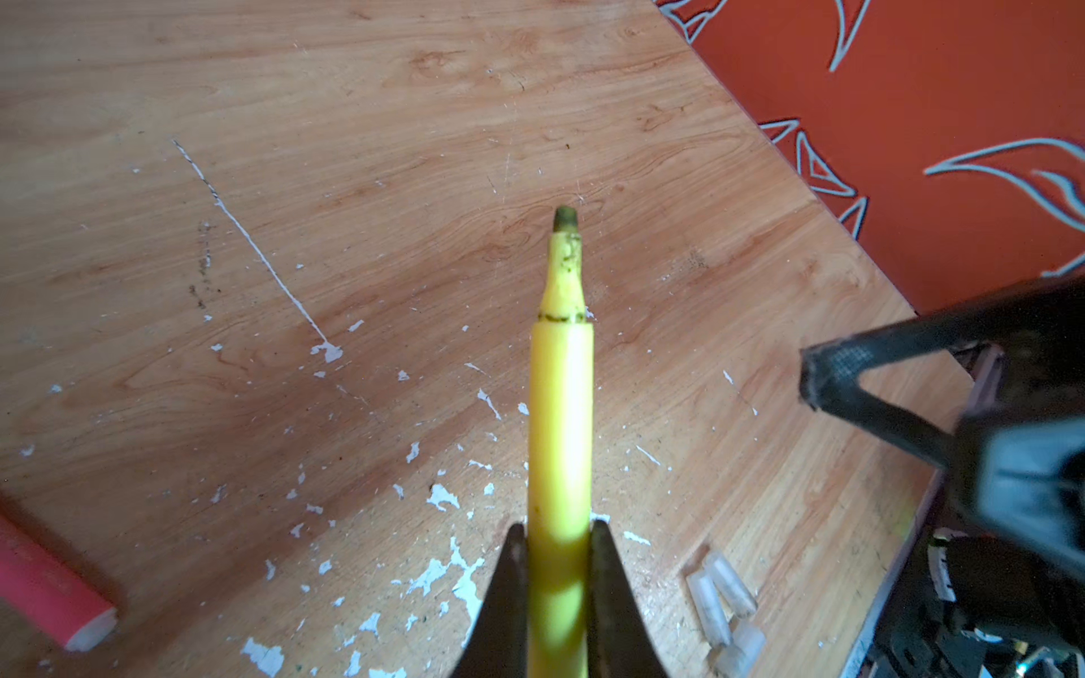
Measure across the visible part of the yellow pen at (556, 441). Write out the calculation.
Physical span ~ 1.4 cm
Edge pixels: (529, 441), (591, 442)
Apparent span = sqrt((591 - 529)**2 + (442 - 441)**2) = 62 px
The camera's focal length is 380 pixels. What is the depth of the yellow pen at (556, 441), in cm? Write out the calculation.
Depth = focal length * physical span / apparent span = 380 * 1.4 / 62 = 8.6 cm
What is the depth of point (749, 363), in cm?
33.4
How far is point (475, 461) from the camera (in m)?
0.235
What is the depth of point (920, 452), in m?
0.115
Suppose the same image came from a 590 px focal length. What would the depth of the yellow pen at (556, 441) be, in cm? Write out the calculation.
Depth = focal length * physical span / apparent span = 590 * 1.4 / 62 = 13.3 cm
